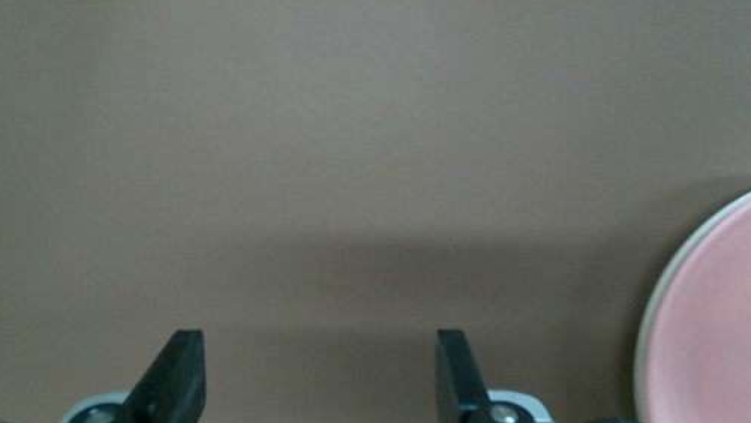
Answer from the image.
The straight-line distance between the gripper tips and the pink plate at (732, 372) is 22.9 cm.
